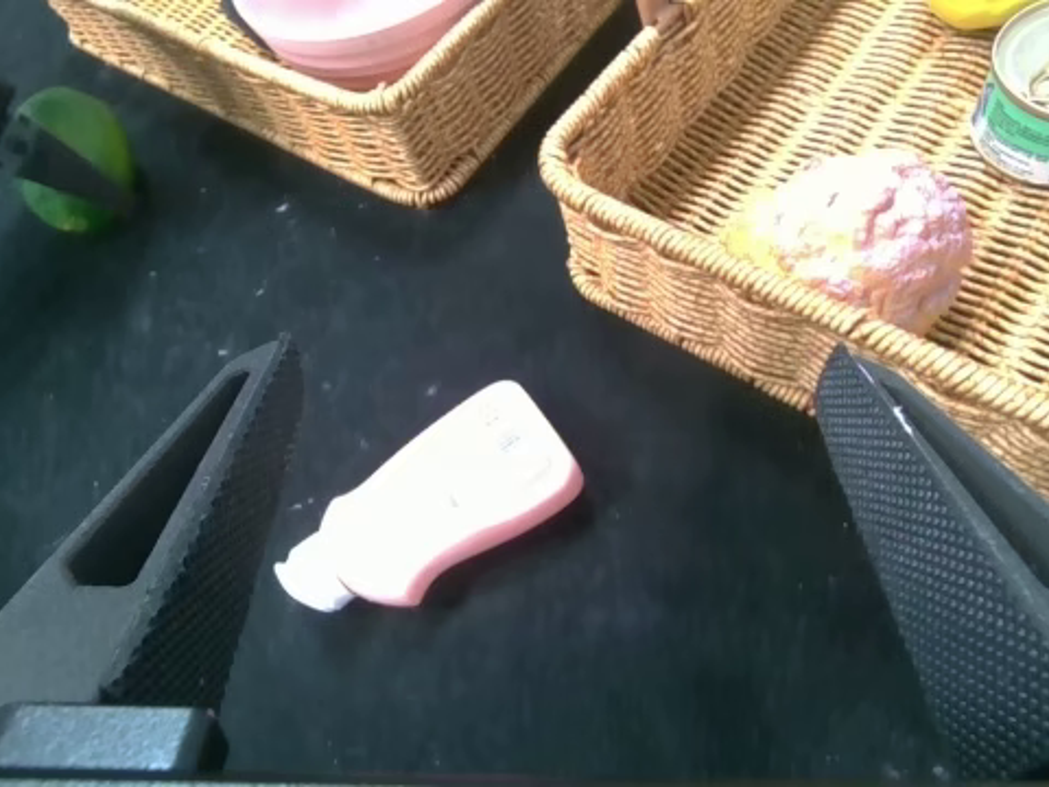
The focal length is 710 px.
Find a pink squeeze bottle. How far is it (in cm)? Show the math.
Pixel: (457, 492)
Edges: (304, 604), (551, 427)
Span in the image = √((551 - 304)² + (604 - 427)²) = 304 px
True span ≈ 11.1 cm
Depth = focal length · true span / span in the image = 710 · 11.1 / 304 = 25.9 cm
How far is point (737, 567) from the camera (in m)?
0.243
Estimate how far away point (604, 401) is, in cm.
28.6
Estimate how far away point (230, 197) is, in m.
0.407
